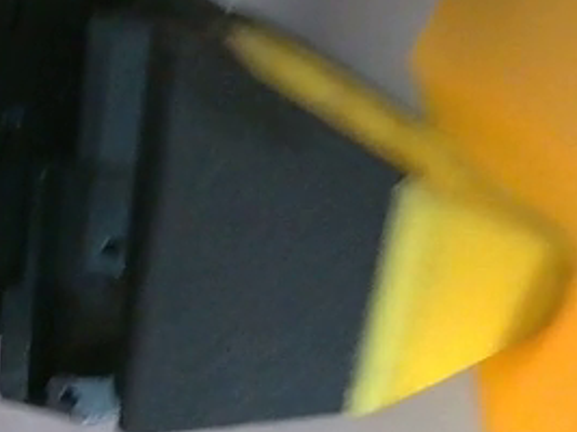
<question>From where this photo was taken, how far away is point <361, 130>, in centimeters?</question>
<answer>11.8cm</answer>
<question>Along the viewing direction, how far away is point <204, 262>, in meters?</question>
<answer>0.115m</answer>
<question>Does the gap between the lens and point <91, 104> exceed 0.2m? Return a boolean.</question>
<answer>false</answer>
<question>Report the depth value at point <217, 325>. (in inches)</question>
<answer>4.6in</answer>
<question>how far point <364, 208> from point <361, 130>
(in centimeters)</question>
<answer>1.4cm</answer>
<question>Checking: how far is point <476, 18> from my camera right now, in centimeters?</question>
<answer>14.9cm</answer>
